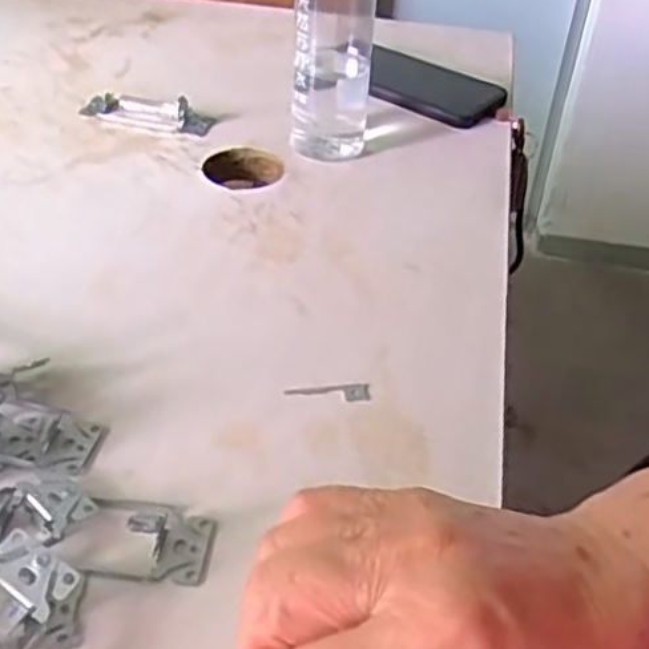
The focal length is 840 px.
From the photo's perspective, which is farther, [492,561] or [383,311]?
[383,311]

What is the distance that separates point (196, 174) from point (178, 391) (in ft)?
0.693

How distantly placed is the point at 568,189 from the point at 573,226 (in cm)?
9.5

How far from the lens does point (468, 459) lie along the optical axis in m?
0.405

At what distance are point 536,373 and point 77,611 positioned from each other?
1209 millimetres

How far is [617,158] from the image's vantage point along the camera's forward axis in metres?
1.520

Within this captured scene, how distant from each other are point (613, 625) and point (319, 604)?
0.089m

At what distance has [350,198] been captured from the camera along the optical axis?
22.84 inches

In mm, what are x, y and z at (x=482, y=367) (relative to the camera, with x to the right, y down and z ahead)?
(83, 23, 449)

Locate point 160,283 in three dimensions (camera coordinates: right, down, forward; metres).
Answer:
(-0.098, -0.024, 0.500)

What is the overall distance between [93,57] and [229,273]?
347 millimetres

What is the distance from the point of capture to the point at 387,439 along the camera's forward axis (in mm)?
416

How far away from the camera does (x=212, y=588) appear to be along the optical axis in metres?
0.347

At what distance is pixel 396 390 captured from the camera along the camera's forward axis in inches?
17.25

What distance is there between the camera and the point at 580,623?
252 millimetres

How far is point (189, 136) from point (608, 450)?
980 mm

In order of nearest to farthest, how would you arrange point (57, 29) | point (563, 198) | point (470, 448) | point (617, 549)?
point (617, 549) → point (470, 448) → point (57, 29) → point (563, 198)

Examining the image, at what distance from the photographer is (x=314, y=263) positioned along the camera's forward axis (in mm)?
522

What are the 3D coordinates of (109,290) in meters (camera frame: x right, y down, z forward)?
(-0.126, -0.020, 0.493)

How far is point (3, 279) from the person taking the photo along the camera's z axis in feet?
1.627

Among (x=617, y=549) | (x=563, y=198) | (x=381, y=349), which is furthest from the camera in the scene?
(x=563, y=198)

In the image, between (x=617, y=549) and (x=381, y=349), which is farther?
(x=381, y=349)

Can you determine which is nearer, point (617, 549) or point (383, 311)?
point (617, 549)
